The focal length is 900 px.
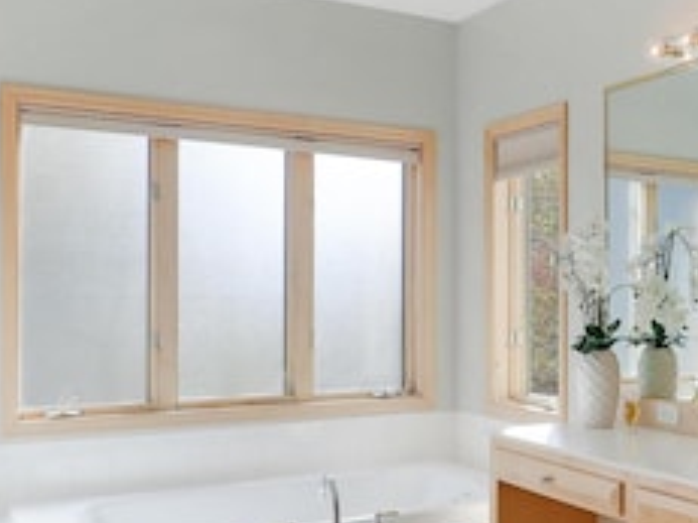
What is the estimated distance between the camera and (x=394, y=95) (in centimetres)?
432

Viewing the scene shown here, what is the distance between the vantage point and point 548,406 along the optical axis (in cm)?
376

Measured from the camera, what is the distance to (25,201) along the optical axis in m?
3.88

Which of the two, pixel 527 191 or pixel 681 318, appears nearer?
pixel 681 318

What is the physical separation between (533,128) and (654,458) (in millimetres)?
1735

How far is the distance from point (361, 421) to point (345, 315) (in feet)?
1.67

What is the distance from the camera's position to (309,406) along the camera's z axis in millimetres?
4179

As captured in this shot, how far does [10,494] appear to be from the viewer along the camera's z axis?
369 centimetres

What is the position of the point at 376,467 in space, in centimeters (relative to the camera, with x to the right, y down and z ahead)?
(15, 96, 421)

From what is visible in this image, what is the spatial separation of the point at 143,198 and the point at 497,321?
5.31 ft

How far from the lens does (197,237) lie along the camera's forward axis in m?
4.11

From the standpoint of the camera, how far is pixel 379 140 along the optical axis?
433 centimetres

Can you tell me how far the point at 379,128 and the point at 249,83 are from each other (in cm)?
63

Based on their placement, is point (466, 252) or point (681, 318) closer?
point (681, 318)

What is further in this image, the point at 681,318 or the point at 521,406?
the point at 521,406

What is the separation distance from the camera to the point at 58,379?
3.88m

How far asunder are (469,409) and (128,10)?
2.28 m

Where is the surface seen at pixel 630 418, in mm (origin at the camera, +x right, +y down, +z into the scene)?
(1067, 595, 3231)

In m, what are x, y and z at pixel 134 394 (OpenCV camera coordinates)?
(-0.86, 0.56, 3.98)

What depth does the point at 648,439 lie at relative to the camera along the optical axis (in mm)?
2921

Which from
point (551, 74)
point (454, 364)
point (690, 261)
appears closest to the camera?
point (690, 261)

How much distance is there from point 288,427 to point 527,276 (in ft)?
4.15

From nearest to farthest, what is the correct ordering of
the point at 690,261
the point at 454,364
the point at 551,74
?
the point at 690,261 → the point at 551,74 → the point at 454,364
